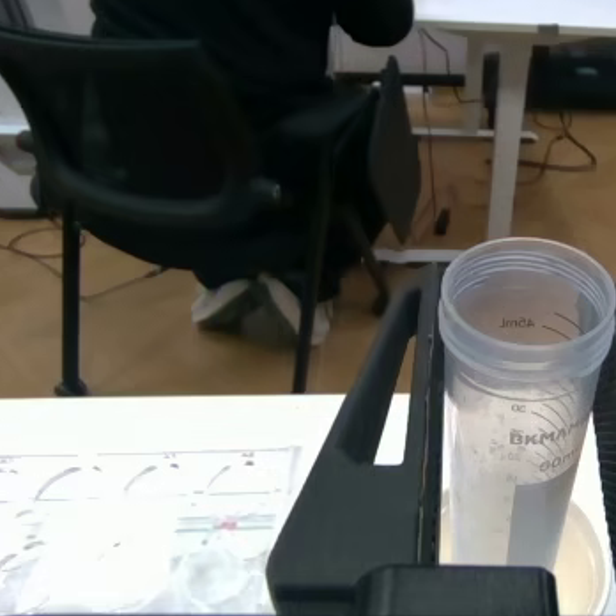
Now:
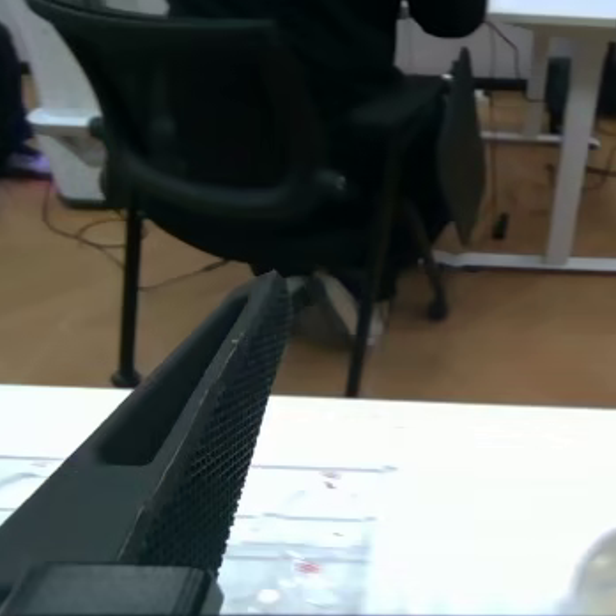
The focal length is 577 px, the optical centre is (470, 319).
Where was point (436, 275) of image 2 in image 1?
[379, 272]
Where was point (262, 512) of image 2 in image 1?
[193, 490]
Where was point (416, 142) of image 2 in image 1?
[349, 148]
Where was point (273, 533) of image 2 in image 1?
[206, 507]
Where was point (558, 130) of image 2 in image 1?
[493, 127]
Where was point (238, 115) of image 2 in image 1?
[170, 130]
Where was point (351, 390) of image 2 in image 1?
[297, 386]
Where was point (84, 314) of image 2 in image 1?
[22, 326]
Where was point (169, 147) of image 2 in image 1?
[103, 161]
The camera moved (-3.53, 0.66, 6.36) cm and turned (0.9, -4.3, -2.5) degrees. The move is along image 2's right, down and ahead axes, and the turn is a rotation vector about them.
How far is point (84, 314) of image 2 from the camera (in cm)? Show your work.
In image 1: (22, 326)
Lens distortion: small
Without the rotation = (22, 326) rotated by (-0.9, 4.3, 2.5) degrees = (88, 317)
Disparity in x = 88 - 84 = 4 px, too small to triangulate
Estimated depth: about 147.1 cm
